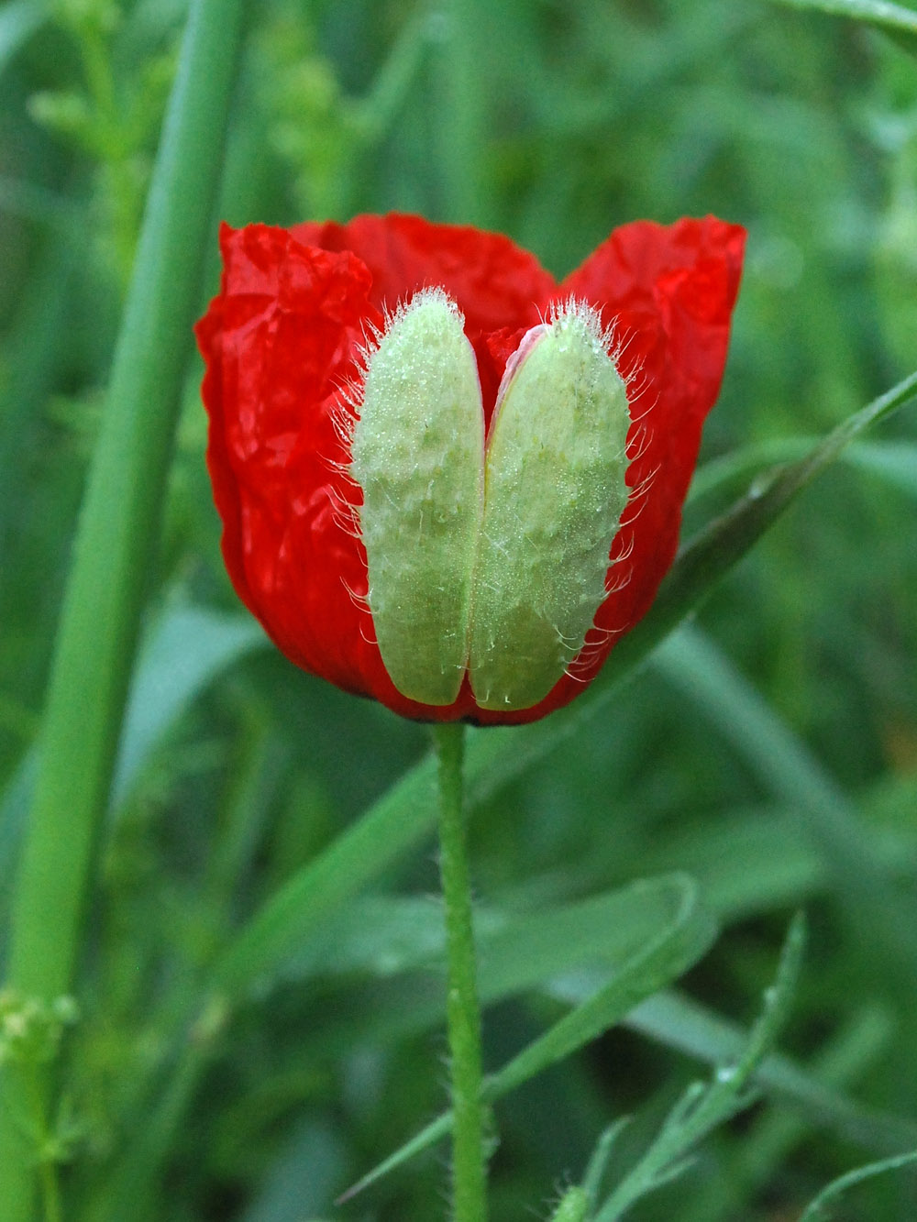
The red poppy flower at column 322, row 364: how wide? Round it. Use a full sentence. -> The red poppy flower at column 322, row 364 measures 3 cm across.
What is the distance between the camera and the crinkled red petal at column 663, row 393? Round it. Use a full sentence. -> Relative to the camera, the crinkled red petal at column 663, row 393 sits at a depth of 11 cm.
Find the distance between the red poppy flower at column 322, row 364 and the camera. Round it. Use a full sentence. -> Relative to the camera, the red poppy flower at column 322, row 364 sits at a depth of 11 cm.
